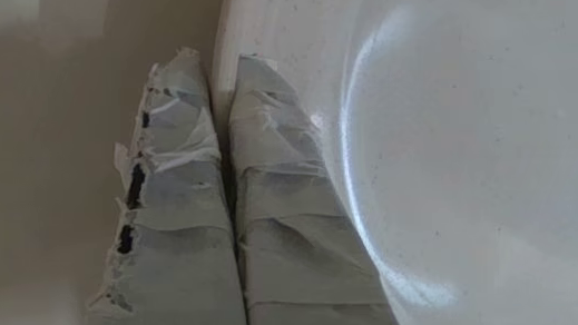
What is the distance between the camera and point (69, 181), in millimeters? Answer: Its depth is about 143 mm.
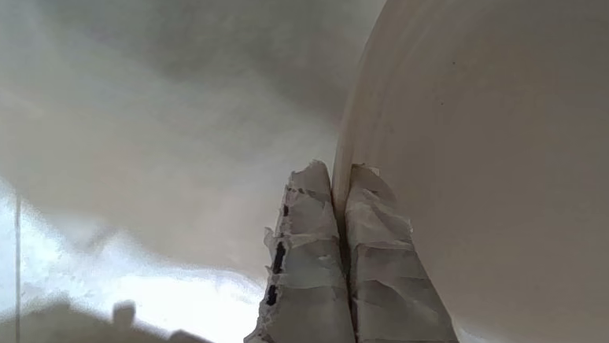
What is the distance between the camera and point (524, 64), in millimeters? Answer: Its depth is about 169 mm.
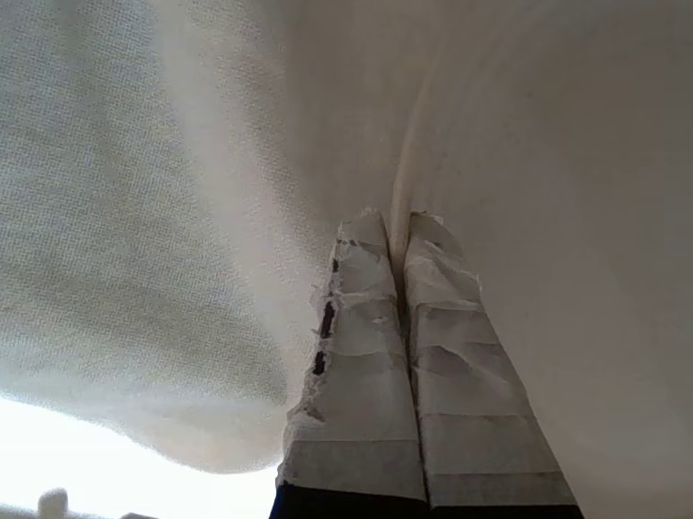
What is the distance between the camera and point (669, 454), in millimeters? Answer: Its depth is about 192 mm.
